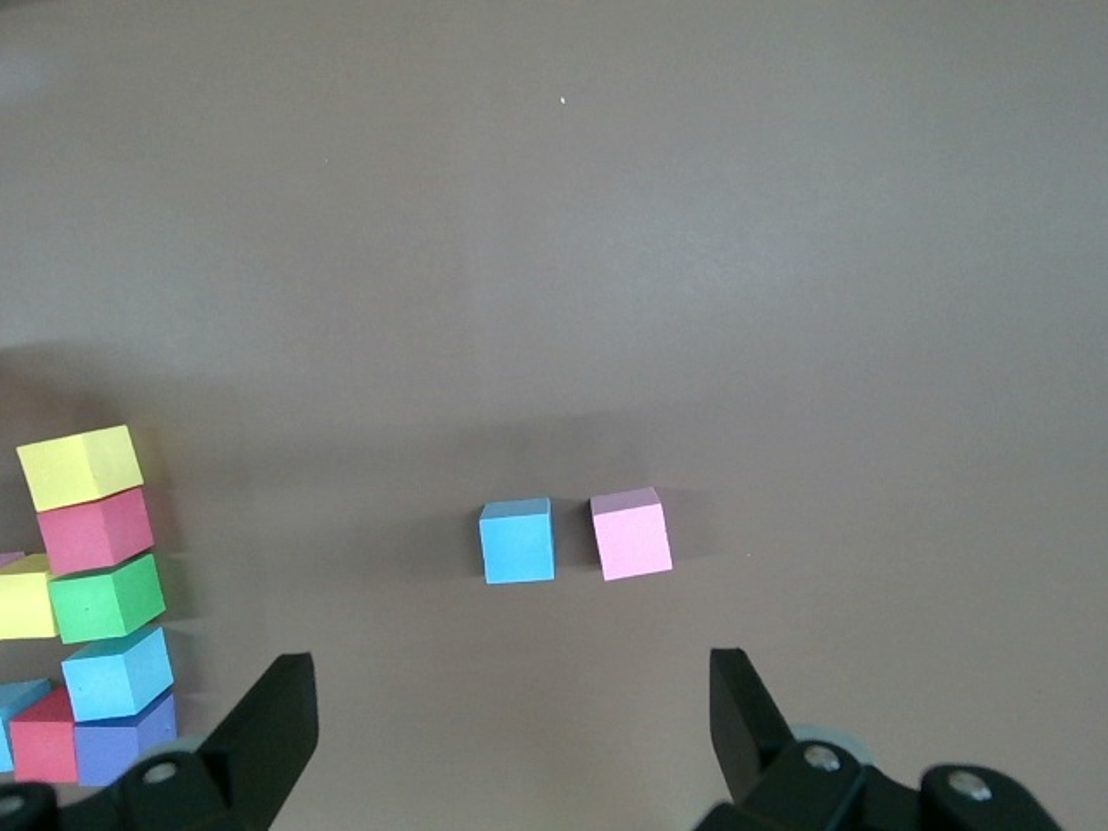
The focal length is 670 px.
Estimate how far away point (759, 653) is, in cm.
65.2
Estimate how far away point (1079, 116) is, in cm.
57.3
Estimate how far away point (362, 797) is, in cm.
69.1
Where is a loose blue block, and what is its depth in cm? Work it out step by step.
Location: (518, 541)
Edges: (480, 544), (555, 538)
Size in pixels = √((555 - 480)² + (544 - 538)²) = 75 px
Actual size ≈ 6.5 cm
Distance from the camera = focal length × actual size / size in pixels = 670 × 6.5 / 75 = 58.1 cm
